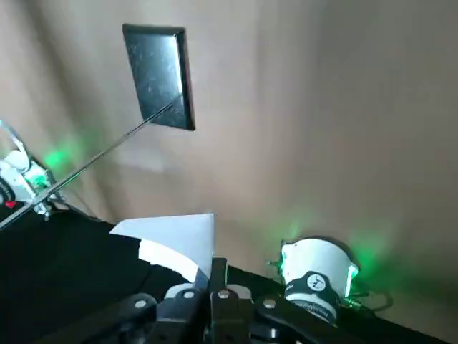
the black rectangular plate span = 0.203 metres.
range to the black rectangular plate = 0.544 metres.
